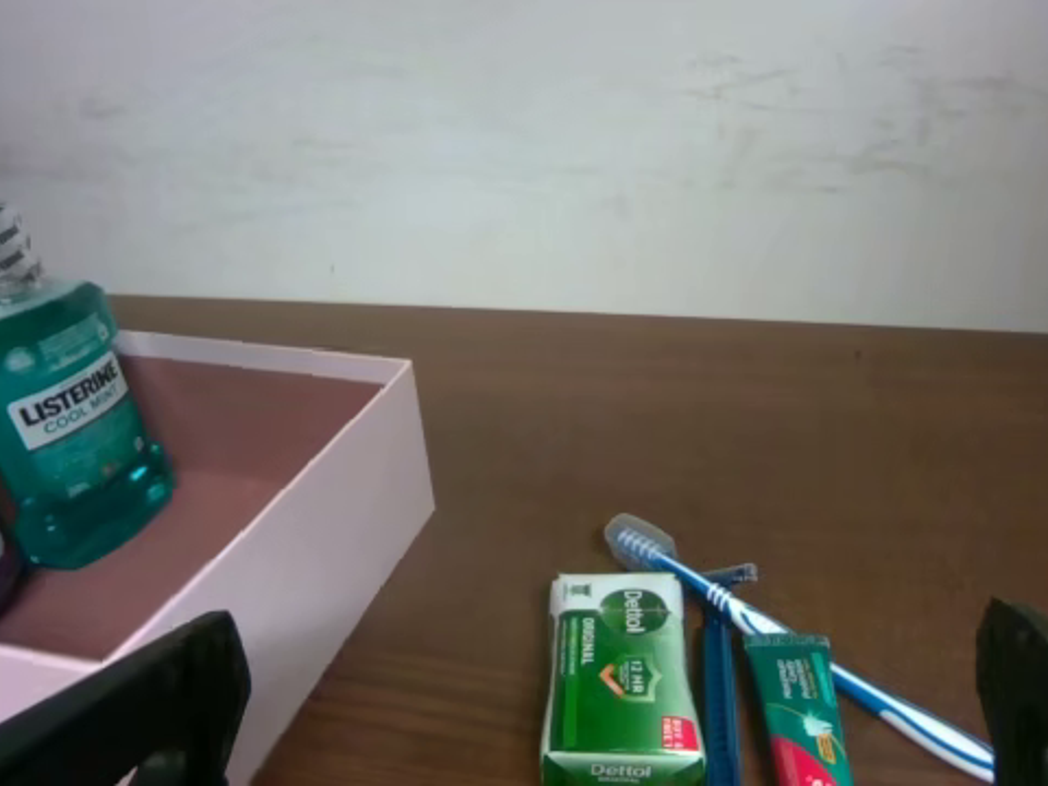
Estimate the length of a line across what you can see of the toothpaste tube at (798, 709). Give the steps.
Physical size ≈ 2.7 cm
Endpoints: (764, 716), (837, 703)
Size in pixels = √((837 − 764)² + (716 − 703)²) = 74 px
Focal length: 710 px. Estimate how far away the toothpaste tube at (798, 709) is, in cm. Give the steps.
Depth = focal length × physical size ÷ size in pixels = 710 × 2.7 ÷ 74 = 25.9 cm
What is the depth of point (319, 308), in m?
0.658
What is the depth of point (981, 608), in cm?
32.5
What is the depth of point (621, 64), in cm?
53.7
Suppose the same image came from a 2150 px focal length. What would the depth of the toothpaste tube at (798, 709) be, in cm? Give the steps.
Depth = focal length × physical size ÷ size in pixels = 2150 × 2.7 ÷ 74 = 78.4 cm
